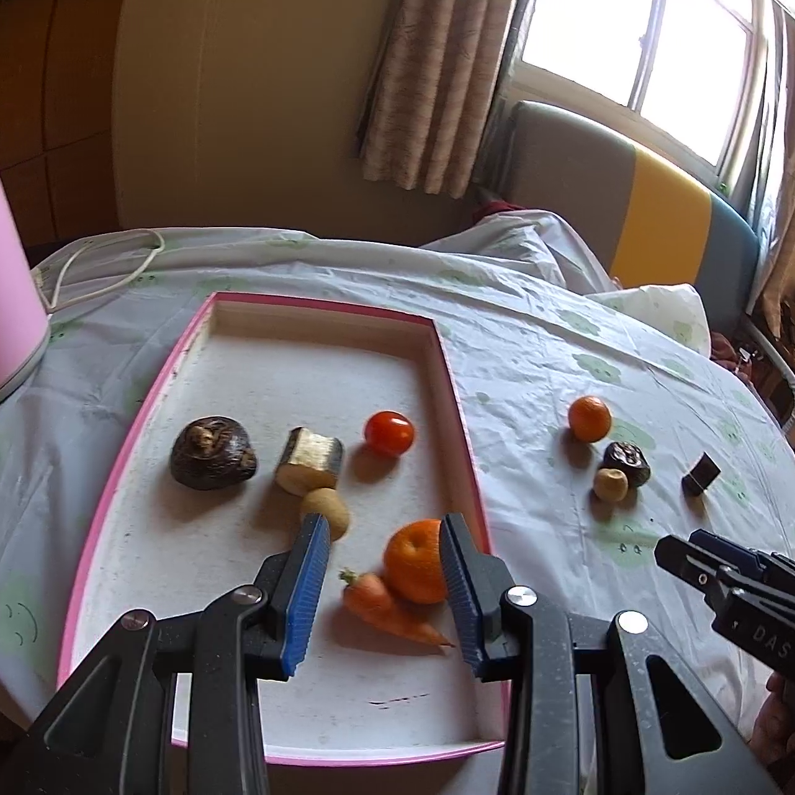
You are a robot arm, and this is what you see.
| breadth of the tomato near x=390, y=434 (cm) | 2.9 |
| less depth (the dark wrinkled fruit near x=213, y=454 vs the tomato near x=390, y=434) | dark wrinkled fruit |
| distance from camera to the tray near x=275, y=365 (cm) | 27.2 |
